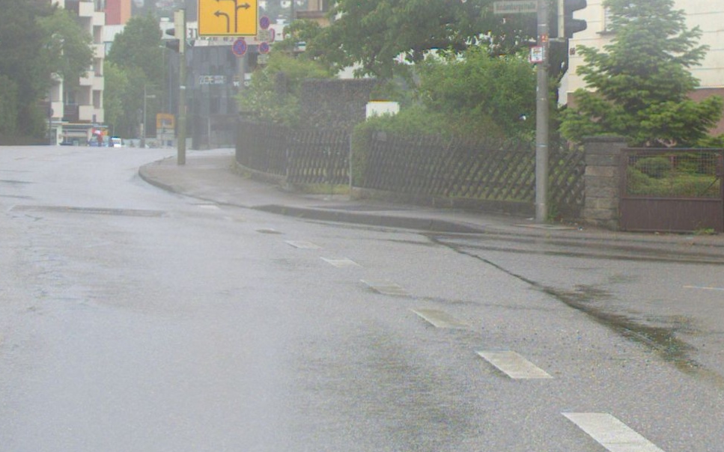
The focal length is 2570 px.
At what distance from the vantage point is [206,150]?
5125 centimetres

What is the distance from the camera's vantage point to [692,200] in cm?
3058

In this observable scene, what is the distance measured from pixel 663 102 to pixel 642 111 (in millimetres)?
315

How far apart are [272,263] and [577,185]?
31.3 feet

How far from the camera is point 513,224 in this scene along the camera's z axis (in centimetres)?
3073

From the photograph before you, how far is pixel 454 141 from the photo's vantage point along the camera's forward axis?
33984 mm

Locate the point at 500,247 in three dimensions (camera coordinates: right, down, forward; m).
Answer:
(1.45, 0.22, 26.93)

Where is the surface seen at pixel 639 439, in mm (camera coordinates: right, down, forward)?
(1266, 970, 11762)

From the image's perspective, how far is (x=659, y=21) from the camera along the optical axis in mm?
32035

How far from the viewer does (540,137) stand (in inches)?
1437

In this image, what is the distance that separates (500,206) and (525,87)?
3.83 m

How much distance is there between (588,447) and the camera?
11481 millimetres

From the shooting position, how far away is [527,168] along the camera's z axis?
3261 cm

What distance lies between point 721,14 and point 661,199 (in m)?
5.91

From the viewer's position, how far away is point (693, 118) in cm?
3166

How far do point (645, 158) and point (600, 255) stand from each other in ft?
18.1

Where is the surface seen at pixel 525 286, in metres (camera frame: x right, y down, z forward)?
(1.34, 0.49, 21.13)
